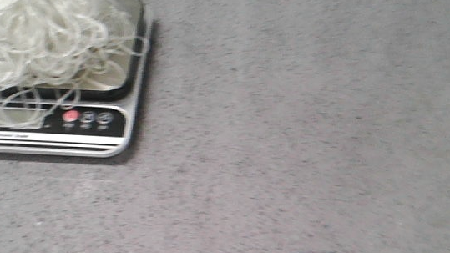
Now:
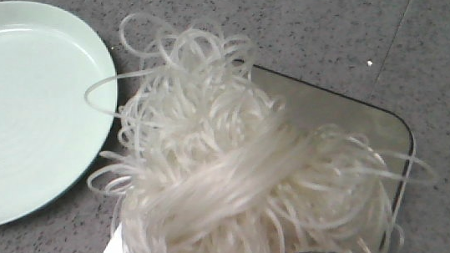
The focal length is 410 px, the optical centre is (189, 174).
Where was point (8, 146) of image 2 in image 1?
out of view
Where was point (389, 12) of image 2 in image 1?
out of view
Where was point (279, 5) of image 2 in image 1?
out of view
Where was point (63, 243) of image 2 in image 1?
out of view
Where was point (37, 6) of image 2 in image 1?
out of view
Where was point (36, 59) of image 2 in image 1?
out of view
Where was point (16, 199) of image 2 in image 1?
out of view
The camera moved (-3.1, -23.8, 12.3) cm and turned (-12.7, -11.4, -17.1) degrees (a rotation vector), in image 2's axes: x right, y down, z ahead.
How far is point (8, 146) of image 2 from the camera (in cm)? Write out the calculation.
Same point in image 1: out of view, so can't triangulate
Depth by eye ≈ 29.7 cm
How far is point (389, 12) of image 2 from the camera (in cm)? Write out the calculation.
Same point in image 1: out of view, so can't triangulate
Depth by eye ≈ 32.9 cm
